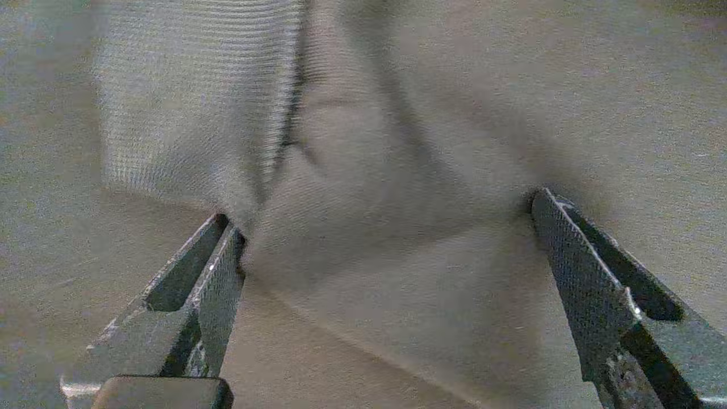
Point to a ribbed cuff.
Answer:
(193, 102)

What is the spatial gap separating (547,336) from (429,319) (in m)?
0.04

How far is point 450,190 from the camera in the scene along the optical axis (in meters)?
0.11

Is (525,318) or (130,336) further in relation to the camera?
(525,318)

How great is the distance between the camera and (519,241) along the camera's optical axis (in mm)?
116

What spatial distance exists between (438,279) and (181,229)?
3.41 inches

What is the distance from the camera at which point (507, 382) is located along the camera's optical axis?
120mm

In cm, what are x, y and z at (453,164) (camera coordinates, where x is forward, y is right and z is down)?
(10.9, 2.6, -1.3)

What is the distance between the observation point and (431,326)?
0.385 feet

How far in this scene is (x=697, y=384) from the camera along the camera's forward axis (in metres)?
0.06

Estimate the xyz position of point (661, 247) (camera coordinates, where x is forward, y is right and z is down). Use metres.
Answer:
(0.110, 0.091, 0.013)

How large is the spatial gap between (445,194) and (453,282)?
29mm

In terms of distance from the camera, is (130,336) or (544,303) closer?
(130,336)

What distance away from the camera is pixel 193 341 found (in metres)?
0.07

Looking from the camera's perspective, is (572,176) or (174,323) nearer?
(174,323)

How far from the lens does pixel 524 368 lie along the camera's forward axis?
0.12m

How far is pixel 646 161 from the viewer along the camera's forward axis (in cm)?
10.7
